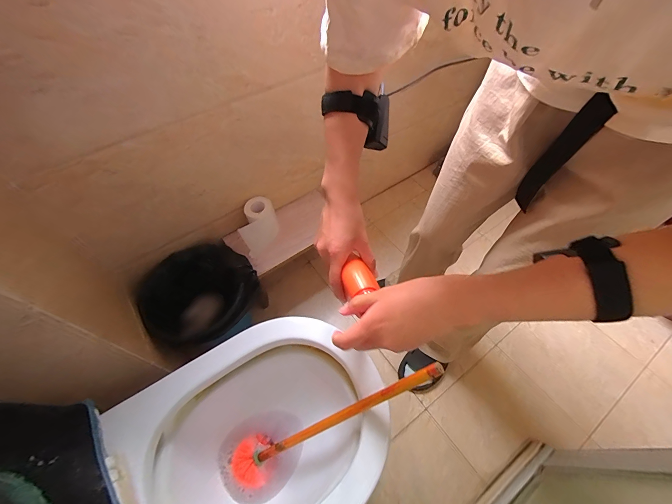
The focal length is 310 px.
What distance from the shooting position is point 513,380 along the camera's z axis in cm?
89.4

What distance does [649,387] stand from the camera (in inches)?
34.40

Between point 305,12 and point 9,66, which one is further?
point 305,12

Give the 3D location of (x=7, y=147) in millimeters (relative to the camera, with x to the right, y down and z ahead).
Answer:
(-557, -178, 519)

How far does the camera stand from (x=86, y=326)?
74.6cm

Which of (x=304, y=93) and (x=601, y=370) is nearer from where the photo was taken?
(x=304, y=93)

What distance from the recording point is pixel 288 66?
69.0 cm

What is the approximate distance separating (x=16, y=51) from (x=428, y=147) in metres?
1.198

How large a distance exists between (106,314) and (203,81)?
0.623 metres

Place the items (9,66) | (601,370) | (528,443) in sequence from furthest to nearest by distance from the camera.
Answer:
1. (601,370)
2. (528,443)
3. (9,66)

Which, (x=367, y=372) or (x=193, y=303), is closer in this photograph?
(x=367, y=372)

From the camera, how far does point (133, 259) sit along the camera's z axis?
80.2 centimetres

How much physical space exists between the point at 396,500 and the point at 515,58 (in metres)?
0.931

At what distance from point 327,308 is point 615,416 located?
0.865 metres

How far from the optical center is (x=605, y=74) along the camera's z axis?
22.0 cm

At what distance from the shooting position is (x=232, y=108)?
26.57 inches

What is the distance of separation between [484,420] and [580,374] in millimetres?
342

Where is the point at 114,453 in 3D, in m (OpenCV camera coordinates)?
(-0.336, 0.306, 0.464)

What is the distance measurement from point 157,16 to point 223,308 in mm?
647

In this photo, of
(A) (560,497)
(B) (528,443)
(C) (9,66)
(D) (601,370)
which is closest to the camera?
(C) (9,66)

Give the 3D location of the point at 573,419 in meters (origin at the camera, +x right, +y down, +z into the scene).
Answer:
(0.657, 0.464, 0.847)

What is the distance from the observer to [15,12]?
40.5 centimetres

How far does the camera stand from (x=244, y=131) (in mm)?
741
